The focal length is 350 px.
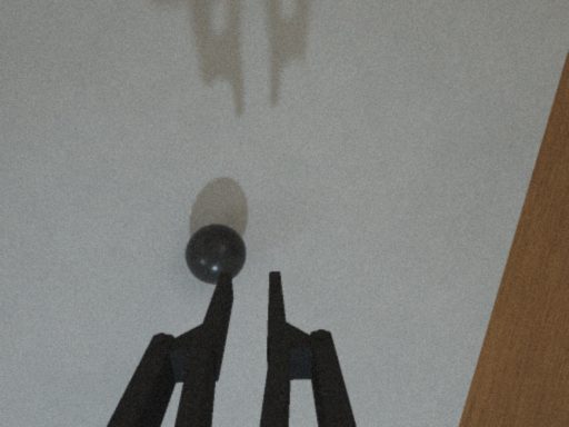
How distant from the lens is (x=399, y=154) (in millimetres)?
326

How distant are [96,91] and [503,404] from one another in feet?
5.060

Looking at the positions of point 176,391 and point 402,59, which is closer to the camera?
point 176,391

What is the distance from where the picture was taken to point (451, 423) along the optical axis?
348mm

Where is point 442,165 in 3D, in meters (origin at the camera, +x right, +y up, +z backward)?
(0.153, 0.047, -0.342)

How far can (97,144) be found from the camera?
0.804 ft

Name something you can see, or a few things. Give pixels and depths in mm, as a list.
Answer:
- ball [215,252]: 230 mm

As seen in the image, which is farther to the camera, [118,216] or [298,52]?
[298,52]

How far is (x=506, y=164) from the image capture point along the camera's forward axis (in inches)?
14.50

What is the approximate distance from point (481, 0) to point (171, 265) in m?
0.391

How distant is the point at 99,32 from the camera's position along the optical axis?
245 mm

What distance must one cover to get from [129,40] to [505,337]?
144.0 centimetres

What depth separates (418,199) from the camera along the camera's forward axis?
33.3cm

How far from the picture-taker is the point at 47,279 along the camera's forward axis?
236mm

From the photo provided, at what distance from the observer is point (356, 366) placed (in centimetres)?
31.3

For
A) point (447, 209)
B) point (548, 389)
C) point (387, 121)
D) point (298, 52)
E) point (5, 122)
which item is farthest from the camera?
point (548, 389)

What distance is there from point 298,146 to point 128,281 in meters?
0.167

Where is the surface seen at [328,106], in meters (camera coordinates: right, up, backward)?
(0.038, 0.092, -0.302)
